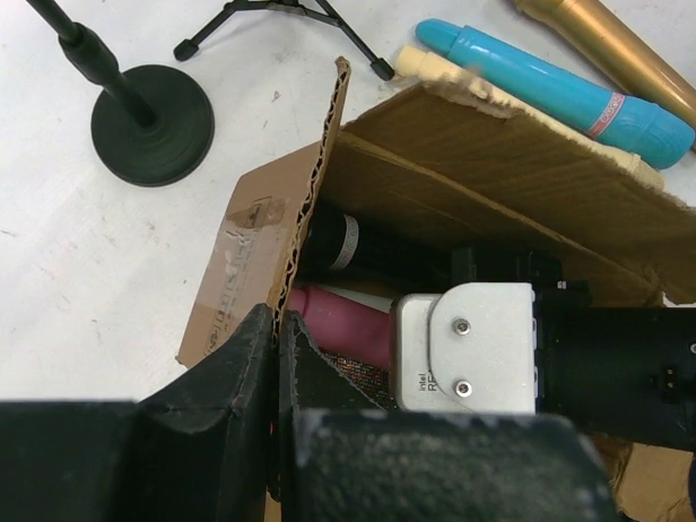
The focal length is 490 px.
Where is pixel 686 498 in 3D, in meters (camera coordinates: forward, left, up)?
(0.291, -0.188, -0.133)

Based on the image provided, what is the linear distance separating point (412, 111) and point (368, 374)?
0.181 metres

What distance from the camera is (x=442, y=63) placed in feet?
1.373

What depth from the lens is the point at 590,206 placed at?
216mm

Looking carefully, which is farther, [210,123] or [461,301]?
[210,123]

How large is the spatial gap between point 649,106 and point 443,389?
1.180ft

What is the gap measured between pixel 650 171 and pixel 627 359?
0.270 metres

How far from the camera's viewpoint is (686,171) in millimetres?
447

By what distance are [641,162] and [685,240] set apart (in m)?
0.203

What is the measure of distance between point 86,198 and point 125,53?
14.0 cm

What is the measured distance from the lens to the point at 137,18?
435 millimetres

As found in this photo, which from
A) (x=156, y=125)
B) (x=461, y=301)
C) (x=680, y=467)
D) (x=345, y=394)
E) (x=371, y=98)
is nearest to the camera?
(x=345, y=394)

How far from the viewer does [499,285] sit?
17.2 cm

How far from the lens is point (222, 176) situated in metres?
0.425

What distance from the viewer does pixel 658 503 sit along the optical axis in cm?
28.9

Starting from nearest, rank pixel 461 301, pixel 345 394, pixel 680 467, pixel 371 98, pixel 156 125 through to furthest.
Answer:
pixel 345 394
pixel 461 301
pixel 680 467
pixel 156 125
pixel 371 98

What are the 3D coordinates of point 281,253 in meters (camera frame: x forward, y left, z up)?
(0.148, 0.020, 0.002)

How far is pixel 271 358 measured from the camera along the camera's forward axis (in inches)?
4.68

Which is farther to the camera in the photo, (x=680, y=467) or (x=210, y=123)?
(x=210, y=123)

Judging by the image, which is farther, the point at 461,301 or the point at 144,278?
the point at 144,278

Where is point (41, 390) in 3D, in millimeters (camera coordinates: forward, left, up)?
(396, 266, -113)

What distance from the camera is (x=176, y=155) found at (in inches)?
16.19

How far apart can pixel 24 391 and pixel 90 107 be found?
0.260 metres
